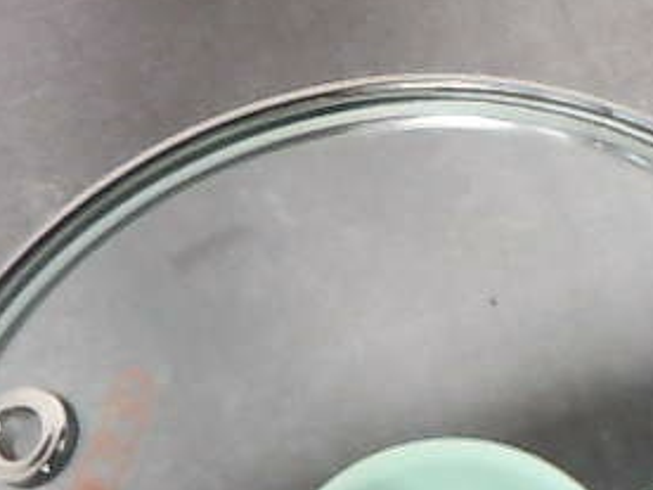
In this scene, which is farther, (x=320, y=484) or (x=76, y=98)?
(x=76, y=98)

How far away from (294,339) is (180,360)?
40mm

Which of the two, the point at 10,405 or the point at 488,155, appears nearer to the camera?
the point at 10,405

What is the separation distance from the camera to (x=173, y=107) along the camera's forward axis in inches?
16.36

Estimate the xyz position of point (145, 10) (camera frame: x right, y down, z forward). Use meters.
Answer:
(-0.067, -0.087, 0.427)

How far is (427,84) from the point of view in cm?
15.6

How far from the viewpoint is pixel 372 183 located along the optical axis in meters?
0.40

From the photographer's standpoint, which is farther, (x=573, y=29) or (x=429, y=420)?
(x=573, y=29)

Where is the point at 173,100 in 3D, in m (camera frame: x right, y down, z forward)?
(-0.056, -0.053, 0.417)

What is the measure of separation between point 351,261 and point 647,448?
5.00 inches

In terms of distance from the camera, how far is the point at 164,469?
14.74 inches

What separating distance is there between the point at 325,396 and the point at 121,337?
7.5cm

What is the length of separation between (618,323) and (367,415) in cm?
10.0

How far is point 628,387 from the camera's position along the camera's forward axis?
0.38 m

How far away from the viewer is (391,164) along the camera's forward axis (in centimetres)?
40.1

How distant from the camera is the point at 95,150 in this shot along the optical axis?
411 millimetres

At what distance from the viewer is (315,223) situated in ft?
1.29
